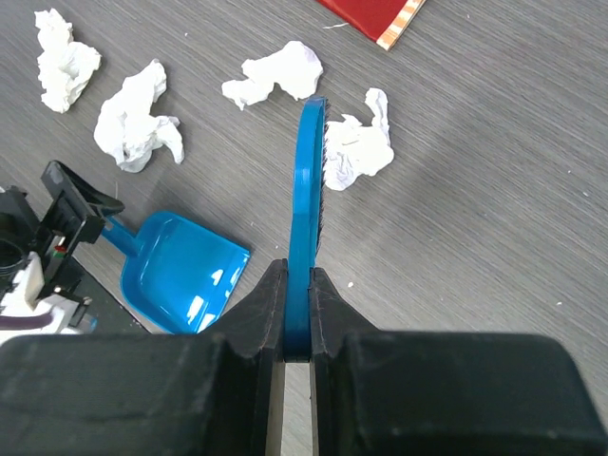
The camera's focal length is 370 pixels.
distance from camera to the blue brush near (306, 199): 6 in.
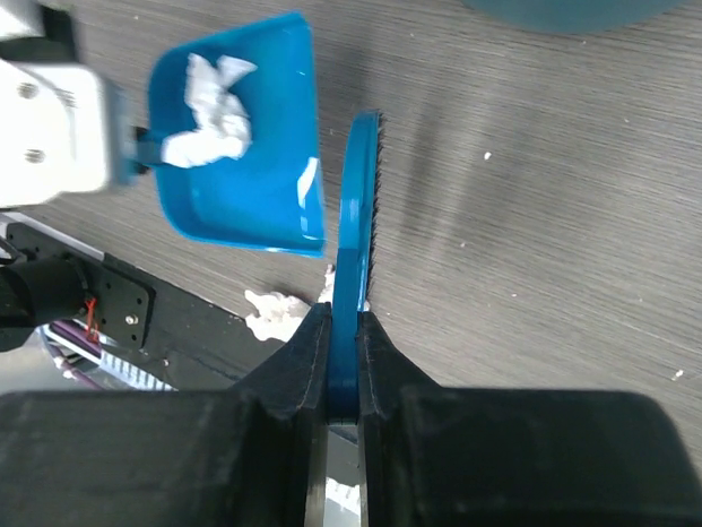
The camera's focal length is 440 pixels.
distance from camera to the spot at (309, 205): 10 in.
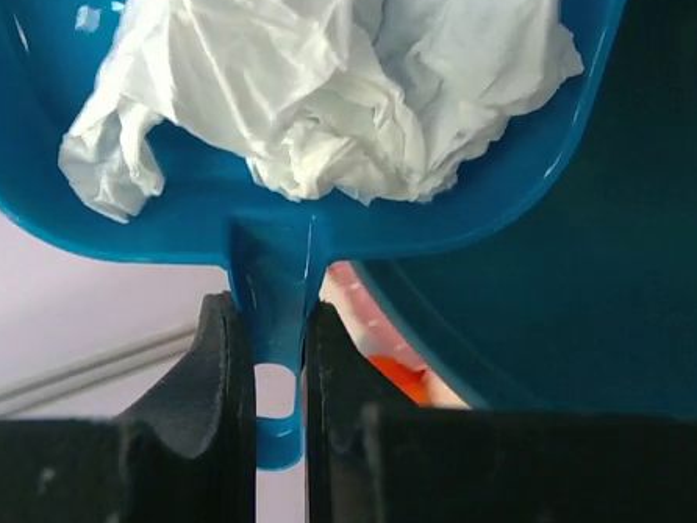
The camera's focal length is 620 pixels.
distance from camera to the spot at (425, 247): 5 in.
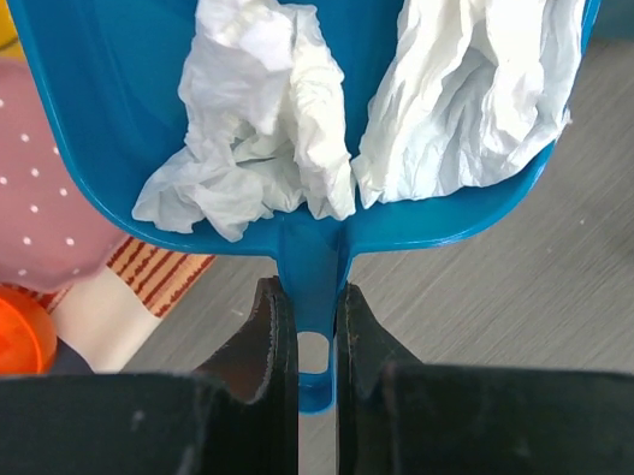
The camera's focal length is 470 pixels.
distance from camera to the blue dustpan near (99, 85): 4 in.
